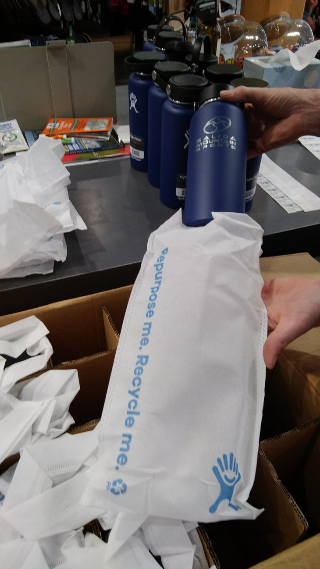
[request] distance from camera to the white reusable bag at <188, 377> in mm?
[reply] 564 millimeters
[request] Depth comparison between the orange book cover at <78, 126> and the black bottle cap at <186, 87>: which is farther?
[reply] the orange book cover
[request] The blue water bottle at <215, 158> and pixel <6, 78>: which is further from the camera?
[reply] pixel <6, 78>
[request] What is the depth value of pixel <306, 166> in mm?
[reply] 1107 millimeters
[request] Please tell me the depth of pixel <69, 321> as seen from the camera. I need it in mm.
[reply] 782 millimeters
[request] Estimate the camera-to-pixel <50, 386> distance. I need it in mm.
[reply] 693 millimeters
